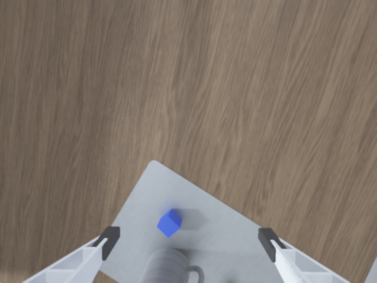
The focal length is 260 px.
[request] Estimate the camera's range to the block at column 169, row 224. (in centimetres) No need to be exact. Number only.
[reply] 45
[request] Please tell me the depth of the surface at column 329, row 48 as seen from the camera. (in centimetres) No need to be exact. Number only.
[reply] 40
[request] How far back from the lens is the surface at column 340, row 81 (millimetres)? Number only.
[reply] 405
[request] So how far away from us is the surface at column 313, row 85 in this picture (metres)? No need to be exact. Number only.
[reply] 0.41
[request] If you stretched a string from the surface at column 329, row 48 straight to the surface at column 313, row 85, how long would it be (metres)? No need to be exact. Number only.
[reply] 0.06
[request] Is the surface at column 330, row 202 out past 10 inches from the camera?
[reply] yes
